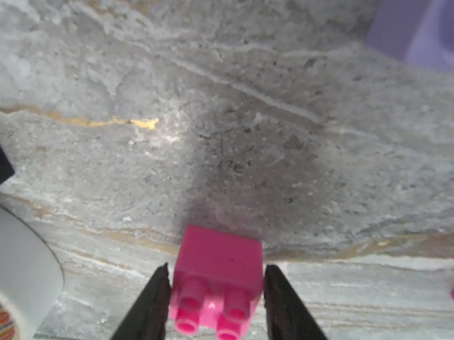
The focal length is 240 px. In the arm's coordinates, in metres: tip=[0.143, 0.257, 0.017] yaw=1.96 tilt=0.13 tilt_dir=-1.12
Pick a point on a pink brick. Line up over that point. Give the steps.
Pink brick: pixel (217, 283)
Where the gripper would land: (221, 280)
Gap right in the image ≈ -0.001 m
Gap up in the image ≈ 0.009 m
Image right, in the arm's axes = (cos(yaw), sin(yaw)) = (cos(1.96), sin(1.96)) = (-0.379, 0.925)
Image up, in the arm's axes = (-sin(yaw), cos(yaw)) = (-0.925, -0.379)
Move = gap right * image right + gap up * image up = -0.001 * (-0.379, 0.925) + 0.009 * (-0.925, -0.379) = (-0.008, -0.004) m
New position = tip + move = (0.143, 0.257) + (-0.008, -0.004) = (0.135, 0.253) m
Distance to move = sqrt((-0.008)^2 + (-0.004)^2) = 0.009 m
Lined up already (within 0.02 m)? 0.009 < 0.02, so yes
